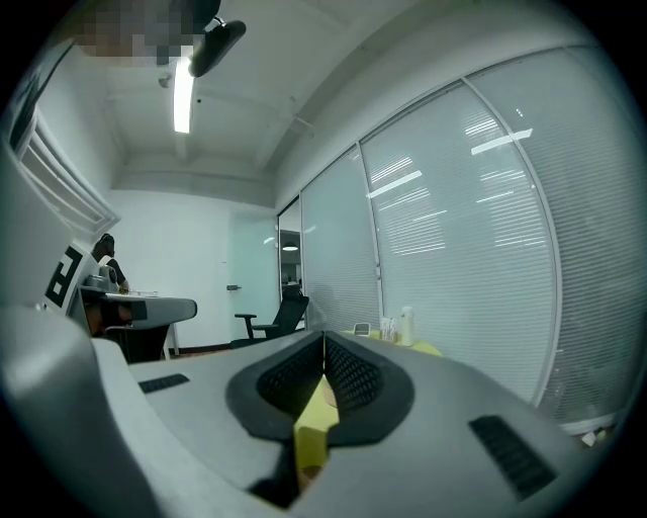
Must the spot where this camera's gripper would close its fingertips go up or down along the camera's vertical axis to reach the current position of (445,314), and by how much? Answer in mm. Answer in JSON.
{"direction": "down", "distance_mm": 256}

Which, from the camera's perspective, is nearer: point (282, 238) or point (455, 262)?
point (455, 262)

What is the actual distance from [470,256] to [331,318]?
112.7 cm

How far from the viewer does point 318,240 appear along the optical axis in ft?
4.87

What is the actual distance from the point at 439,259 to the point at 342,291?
2.490 ft

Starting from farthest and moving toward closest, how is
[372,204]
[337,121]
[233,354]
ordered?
[337,121] > [372,204] > [233,354]

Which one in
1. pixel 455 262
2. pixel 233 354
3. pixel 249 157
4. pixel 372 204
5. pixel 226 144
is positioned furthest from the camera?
pixel 249 157

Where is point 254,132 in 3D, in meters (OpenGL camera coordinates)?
(-1.049, 1.786, -1.705)

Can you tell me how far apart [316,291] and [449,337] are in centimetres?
112.5

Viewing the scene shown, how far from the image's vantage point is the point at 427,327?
748 millimetres

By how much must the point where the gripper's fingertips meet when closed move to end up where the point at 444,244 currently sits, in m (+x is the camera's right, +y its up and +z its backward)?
(0.634, 0.121, -0.602)

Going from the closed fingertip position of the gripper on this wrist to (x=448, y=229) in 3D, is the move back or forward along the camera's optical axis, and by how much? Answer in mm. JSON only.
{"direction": "forward", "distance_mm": 584}

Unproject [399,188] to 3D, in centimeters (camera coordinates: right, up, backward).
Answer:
(47.3, 44.9, -90.4)

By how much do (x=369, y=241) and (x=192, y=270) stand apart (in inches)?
77.69

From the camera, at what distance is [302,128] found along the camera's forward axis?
1.71 meters

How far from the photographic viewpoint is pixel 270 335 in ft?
4.33

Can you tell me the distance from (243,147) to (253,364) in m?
2.84

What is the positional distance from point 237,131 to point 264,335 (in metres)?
2.75

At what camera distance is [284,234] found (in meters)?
2.30

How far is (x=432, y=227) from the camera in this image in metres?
0.76

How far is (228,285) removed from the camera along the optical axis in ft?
5.53

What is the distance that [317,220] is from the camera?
1512 millimetres

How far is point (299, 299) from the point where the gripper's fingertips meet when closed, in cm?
131.1

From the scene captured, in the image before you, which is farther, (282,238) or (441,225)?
(282,238)

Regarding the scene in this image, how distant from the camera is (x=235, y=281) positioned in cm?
175.0

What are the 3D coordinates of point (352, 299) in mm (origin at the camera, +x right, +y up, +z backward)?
(192, -335, -1163)

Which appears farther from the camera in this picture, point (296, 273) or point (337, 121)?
point (296, 273)
